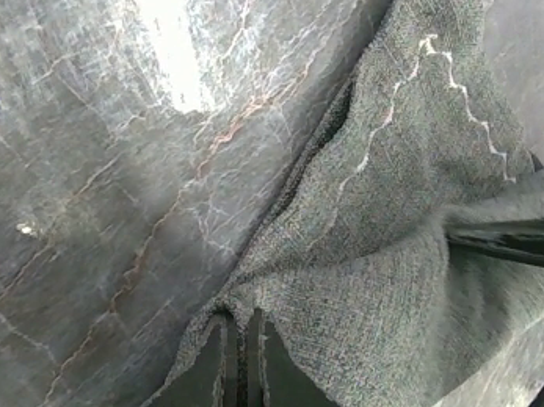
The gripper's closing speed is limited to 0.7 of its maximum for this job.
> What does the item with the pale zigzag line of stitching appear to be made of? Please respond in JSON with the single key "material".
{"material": "fabric"}
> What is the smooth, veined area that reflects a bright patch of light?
It is a surface with a marbled, stone-like pattern, such as a tabletop or countertop.
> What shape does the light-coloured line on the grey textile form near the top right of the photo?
It forms a pointed, inverted V shape.
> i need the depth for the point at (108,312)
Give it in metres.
0.137 meters
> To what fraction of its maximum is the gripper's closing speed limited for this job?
The gripper's closing speed is limited to 0.7 of its maximum.
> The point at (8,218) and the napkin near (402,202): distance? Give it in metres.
0.131 meters
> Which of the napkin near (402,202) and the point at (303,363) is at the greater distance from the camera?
the napkin near (402,202)
